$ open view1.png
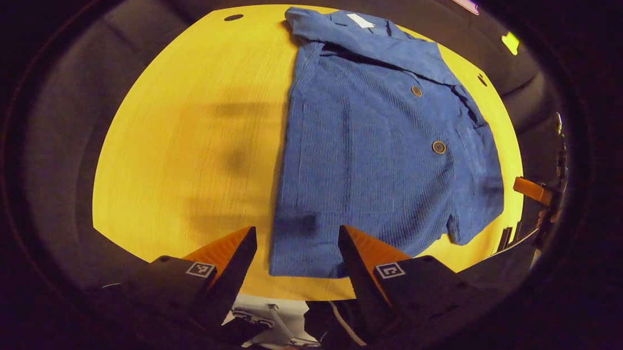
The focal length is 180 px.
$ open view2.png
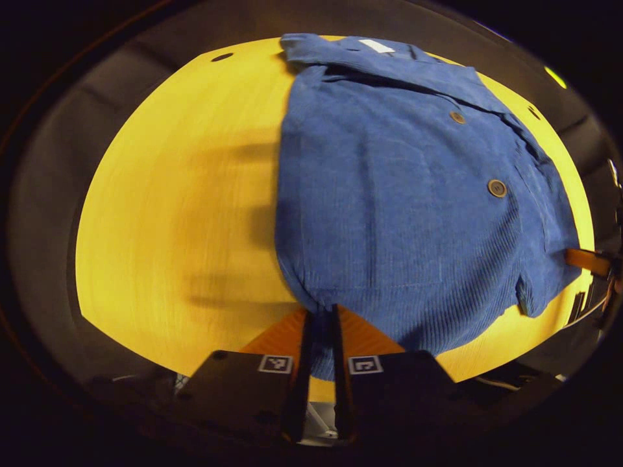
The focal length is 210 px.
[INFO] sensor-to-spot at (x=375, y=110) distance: 18 centimetres
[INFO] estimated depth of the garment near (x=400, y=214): 15 centimetres
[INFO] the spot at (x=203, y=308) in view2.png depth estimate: 16 centimetres
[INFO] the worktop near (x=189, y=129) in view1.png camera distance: 21 centimetres
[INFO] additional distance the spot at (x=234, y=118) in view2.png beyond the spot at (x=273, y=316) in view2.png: 5 centimetres
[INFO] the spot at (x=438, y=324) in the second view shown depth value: 13 centimetres
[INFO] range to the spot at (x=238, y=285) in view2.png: 16 centimetres
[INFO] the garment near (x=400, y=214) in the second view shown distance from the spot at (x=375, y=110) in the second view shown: 14 centimetres
